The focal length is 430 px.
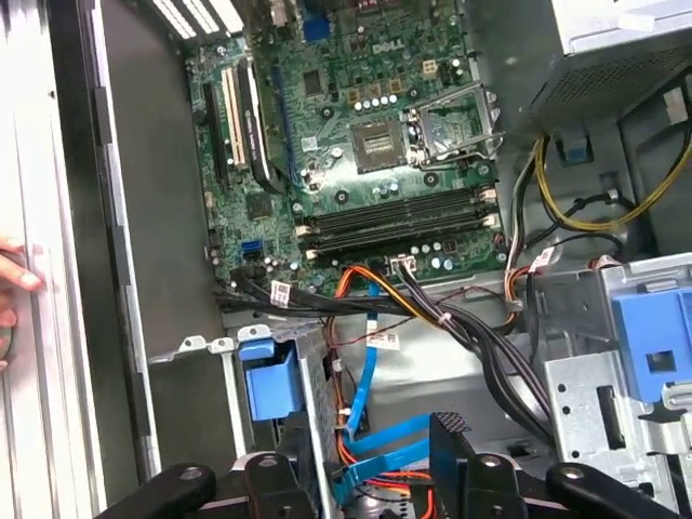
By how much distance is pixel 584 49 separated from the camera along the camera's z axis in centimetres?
20.8

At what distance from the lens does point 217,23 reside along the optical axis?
36.8 centimetres

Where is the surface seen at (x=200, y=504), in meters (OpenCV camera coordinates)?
(-0.033, 0.054, 0.096)

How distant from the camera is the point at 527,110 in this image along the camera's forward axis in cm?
27.5

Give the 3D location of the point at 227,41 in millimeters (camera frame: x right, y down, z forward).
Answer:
(-106, -205, 388)

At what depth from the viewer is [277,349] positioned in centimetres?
22.7

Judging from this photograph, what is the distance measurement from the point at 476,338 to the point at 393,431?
0.273 feet

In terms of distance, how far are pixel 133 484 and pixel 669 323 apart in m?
0.259

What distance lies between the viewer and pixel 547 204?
318mm

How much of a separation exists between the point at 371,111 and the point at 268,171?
11.7 cm

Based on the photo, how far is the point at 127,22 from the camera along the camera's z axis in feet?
0.935

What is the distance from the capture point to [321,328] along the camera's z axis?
0.306 meters

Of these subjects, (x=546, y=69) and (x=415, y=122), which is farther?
(x=415, y=122)

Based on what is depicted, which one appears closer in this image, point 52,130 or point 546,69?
point 546,69

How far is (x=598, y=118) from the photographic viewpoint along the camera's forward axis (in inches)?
12.30

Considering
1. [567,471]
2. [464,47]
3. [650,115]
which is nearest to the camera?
[567,471]

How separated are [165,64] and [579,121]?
0.328 metres

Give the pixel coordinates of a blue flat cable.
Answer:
[368,443]
